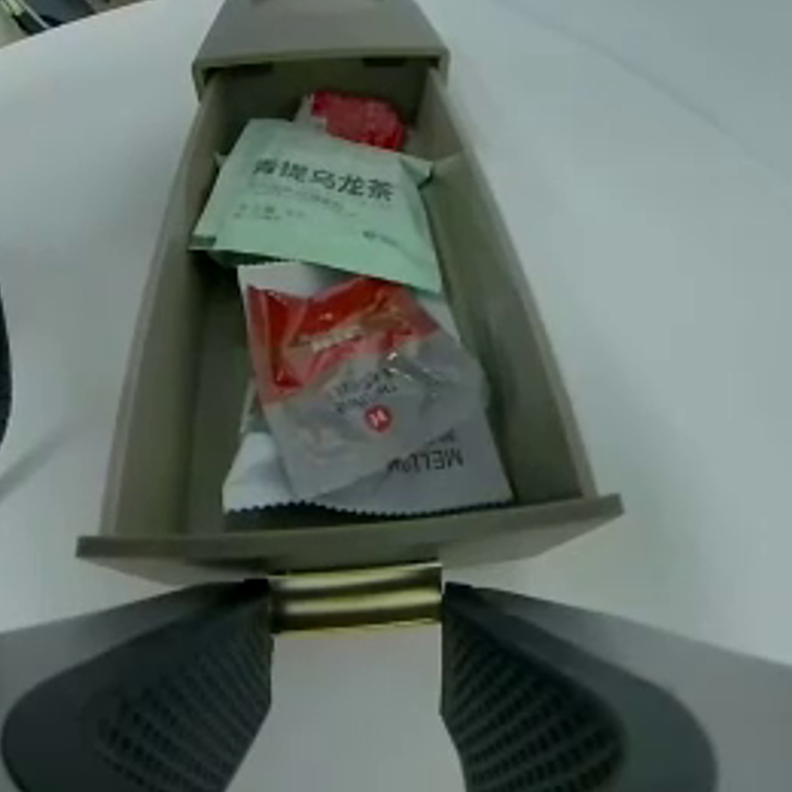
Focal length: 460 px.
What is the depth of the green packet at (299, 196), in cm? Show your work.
Actual size ≈ 8.5 cm
Opposite edges: (213, 182), (427, 219)
Size in the image = √((427 − 213)² + (219 − 182)²) = 217 px
Distance = focal length × actual size / size in the image = 460 × 8.5 / 217 = 18.0 cm
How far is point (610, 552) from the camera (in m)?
0.14
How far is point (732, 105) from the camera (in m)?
0.28
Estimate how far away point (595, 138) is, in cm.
27.5
